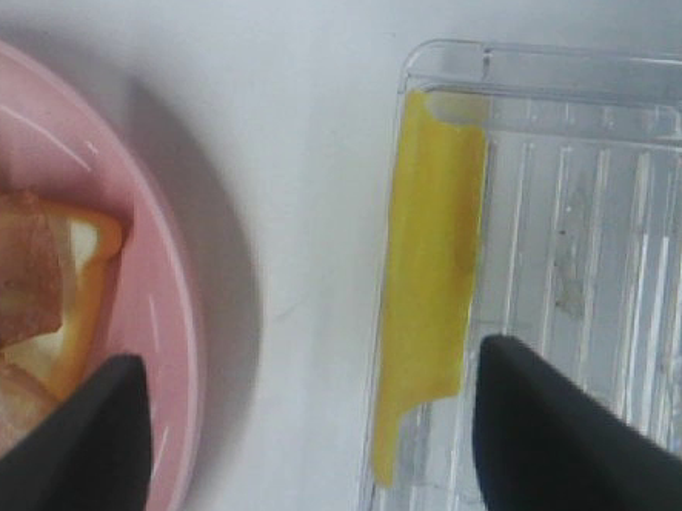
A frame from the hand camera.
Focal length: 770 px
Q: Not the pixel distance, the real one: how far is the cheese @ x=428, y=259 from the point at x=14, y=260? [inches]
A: ~4.6 in
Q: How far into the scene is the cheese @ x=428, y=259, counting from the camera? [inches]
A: ~8.6 in
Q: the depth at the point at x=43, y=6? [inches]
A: ~9.6 in
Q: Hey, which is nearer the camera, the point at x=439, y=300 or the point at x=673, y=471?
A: the point at x=673, y=471
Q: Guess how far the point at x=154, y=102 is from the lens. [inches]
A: ~9.6 in
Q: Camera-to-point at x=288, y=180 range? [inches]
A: ~9.5 in
